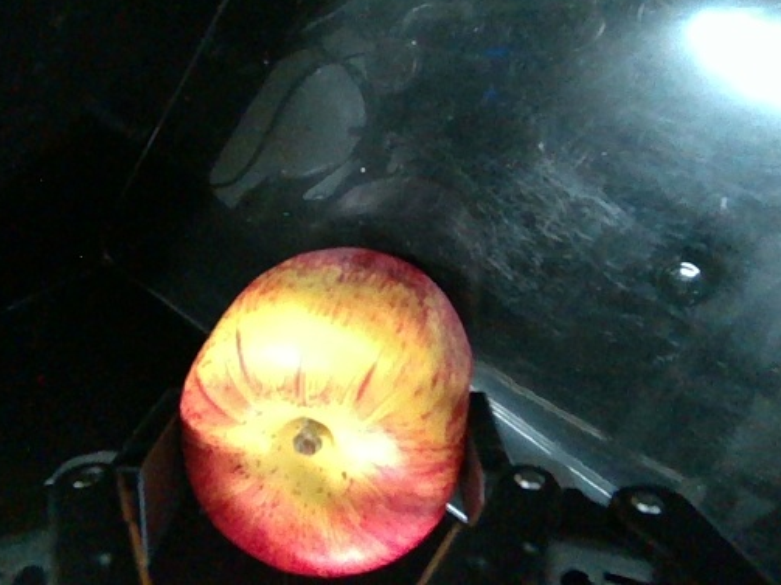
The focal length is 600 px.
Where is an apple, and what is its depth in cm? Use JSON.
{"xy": [323, 407], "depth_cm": 12.3}
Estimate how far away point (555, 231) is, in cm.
16.8
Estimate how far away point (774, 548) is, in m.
0.179
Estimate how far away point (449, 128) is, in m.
0.167
